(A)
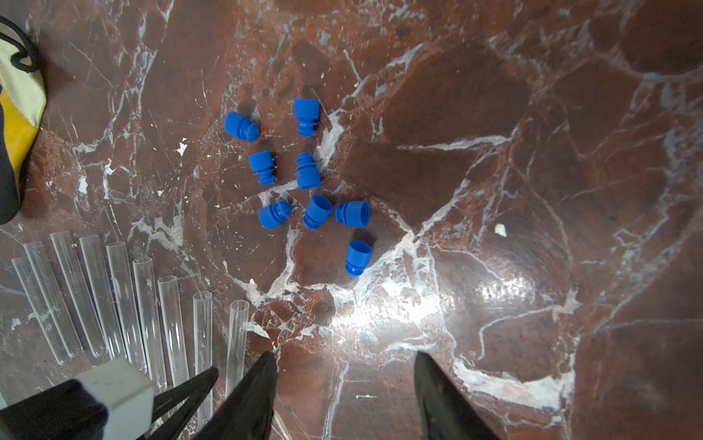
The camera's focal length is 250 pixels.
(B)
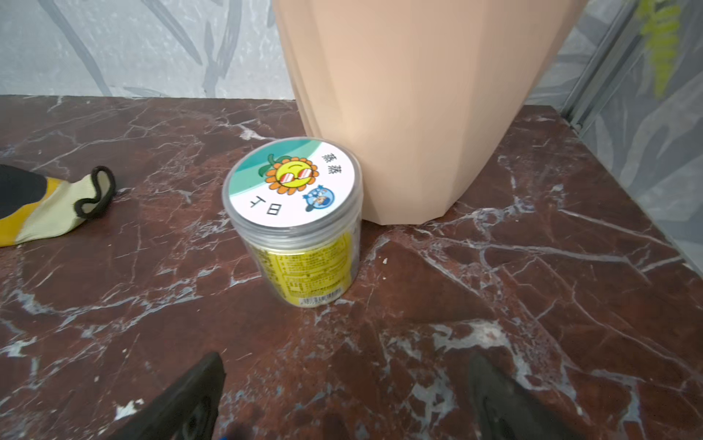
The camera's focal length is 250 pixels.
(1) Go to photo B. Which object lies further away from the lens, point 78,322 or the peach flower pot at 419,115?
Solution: Point 78,322 is more distant.
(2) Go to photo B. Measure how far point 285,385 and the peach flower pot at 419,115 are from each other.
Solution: Somewhere around 0.174 metres.
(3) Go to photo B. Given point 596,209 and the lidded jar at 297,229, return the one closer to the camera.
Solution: The lidded jar at 297,229, I think.
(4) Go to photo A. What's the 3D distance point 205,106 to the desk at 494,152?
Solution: About 0.204 metres.
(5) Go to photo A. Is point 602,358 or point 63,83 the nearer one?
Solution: That's point 602,358.
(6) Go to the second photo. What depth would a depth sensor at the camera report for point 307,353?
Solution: It's roughly 0.169 metres from the lens.
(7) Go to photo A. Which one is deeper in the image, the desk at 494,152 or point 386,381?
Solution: Point 386,381 is further away.
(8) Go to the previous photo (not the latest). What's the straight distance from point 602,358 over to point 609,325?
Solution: About 0.018 metres apart.
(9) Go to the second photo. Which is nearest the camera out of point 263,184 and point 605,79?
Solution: Point 263,184, it seems.
